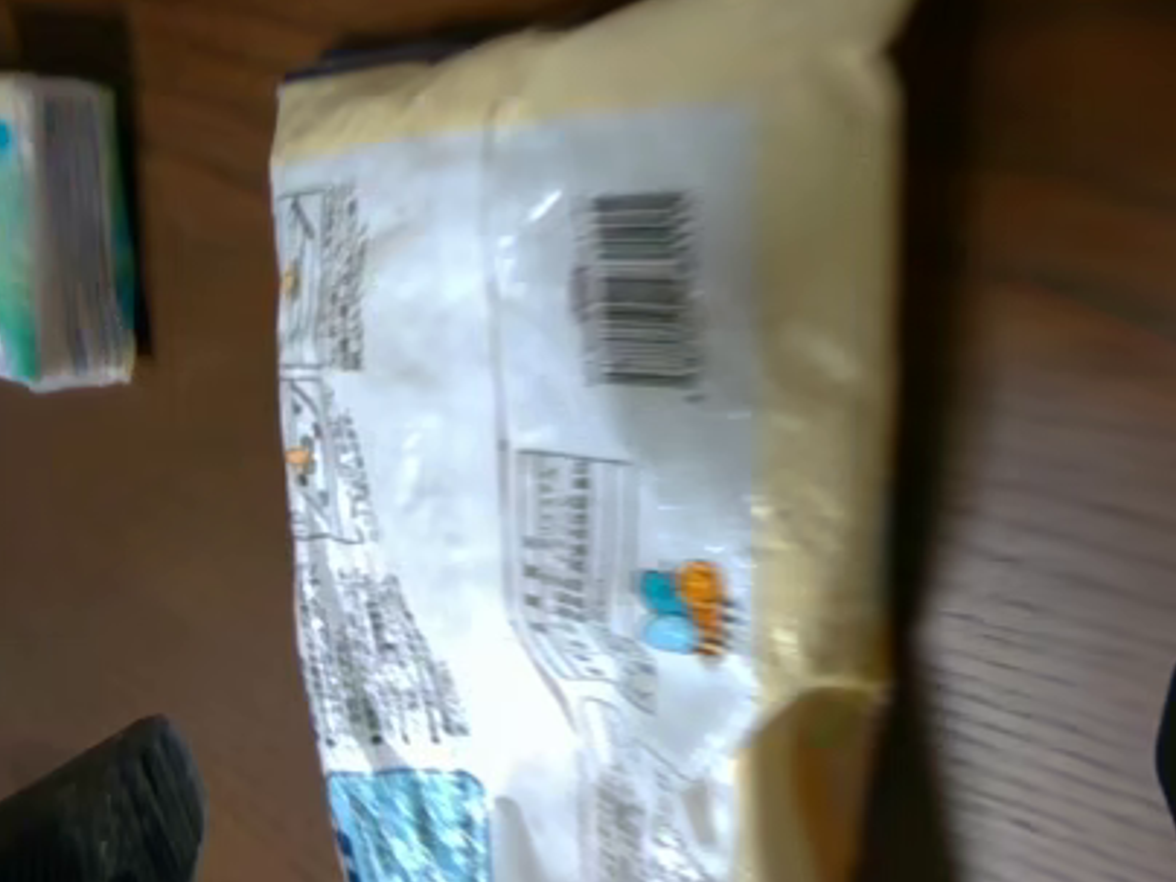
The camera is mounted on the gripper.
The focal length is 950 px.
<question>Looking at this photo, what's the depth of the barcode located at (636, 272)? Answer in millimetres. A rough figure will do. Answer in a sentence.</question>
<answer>The barcode located at (636, 272) has a depth from the camera of 125 mm.</answer>
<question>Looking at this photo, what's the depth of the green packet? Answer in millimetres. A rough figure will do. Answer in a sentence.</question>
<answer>The green packet has a depth from the camera of 217 mm.</answer>
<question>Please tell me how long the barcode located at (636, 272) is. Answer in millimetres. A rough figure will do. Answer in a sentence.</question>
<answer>The estimate for the length of the barcode located at (636, 272) is 25 mm.</answer>
